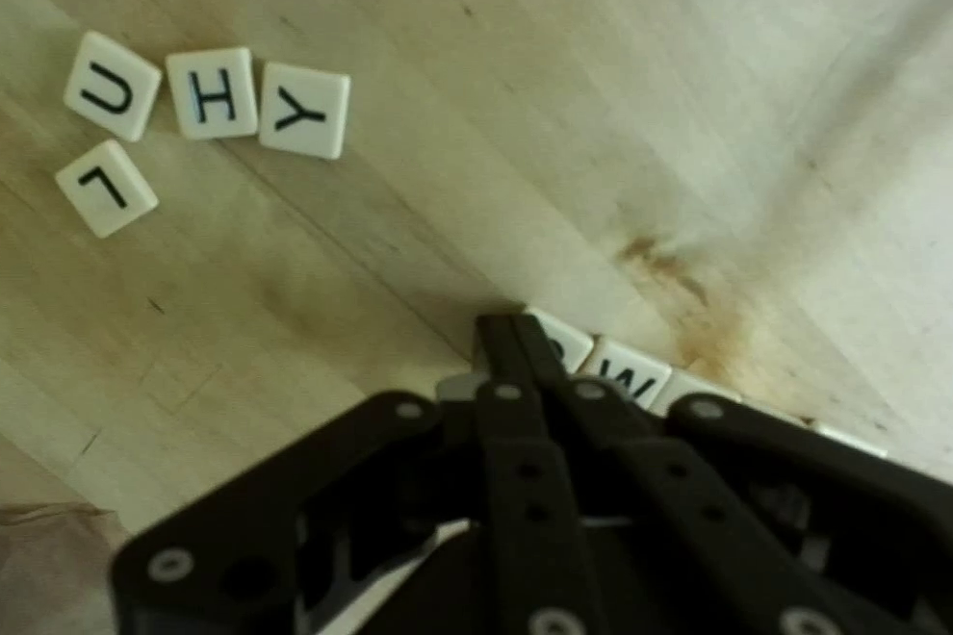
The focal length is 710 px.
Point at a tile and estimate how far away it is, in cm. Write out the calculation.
Pixel: (304, 99)
Edge pixels: (261, 103), (345, 118)
Size in pixels = √((345 - 261)² + (118 - 103)²) = 85 px
Physical size ≈ 1.9 cm
Depth = focal length × physical size / size in pixels = 710 × 1.9 / 85 = 15.9 cm
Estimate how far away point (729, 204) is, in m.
0.155
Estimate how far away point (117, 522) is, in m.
0.222
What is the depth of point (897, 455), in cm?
17.4
